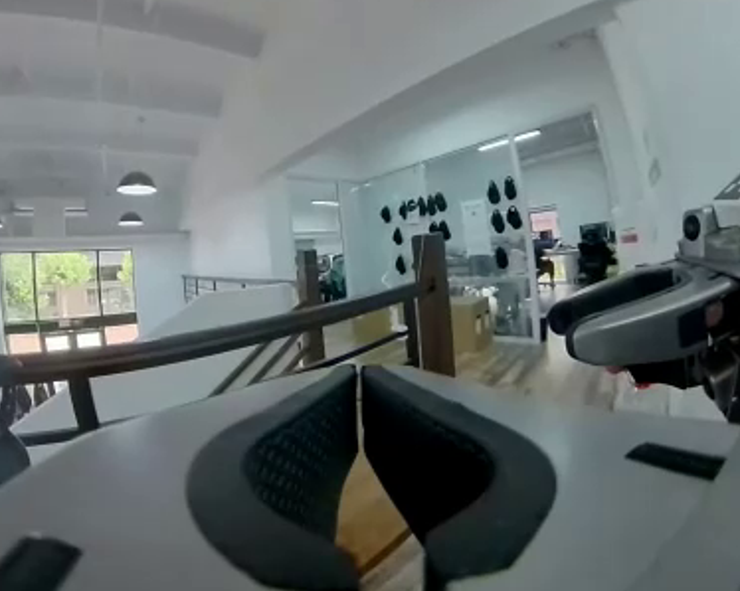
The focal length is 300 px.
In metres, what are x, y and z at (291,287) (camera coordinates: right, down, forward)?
(-0.746, -0.062, 2.831)

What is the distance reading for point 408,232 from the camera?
412.9 centimetres

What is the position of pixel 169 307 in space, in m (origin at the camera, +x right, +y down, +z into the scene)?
(-4.477, 0.448, 6.043)

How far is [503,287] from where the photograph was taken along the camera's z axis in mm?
3412

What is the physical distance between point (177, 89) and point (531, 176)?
7.07m

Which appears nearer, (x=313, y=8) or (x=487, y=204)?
(x=313, y=8)

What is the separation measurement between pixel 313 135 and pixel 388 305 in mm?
1608

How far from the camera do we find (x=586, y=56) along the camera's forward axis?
6.725ft

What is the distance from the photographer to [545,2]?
0.83m

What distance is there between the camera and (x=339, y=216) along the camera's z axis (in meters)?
4.38

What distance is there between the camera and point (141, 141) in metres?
3.84

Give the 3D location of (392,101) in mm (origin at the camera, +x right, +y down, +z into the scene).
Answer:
(160, -1222, 1633)

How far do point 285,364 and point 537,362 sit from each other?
92.87 inches

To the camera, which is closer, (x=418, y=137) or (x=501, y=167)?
(x=501, y=167)

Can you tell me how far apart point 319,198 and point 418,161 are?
1669mm

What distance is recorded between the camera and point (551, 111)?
8.196 ft

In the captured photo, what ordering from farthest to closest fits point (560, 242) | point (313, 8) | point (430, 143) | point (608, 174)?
1. point (560, 242)
2. point (430, 143)
3. point (608, 174)
4. point (313, 8)

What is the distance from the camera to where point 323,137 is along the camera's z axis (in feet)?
7.01

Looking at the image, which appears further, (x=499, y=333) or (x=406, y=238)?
(x=406, y=238)

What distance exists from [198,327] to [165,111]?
333.8 cm

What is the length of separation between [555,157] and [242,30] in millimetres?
6394

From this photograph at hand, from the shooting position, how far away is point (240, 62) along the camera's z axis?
2808 mm

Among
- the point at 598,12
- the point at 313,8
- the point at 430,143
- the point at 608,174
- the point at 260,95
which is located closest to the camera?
the point at 598,12
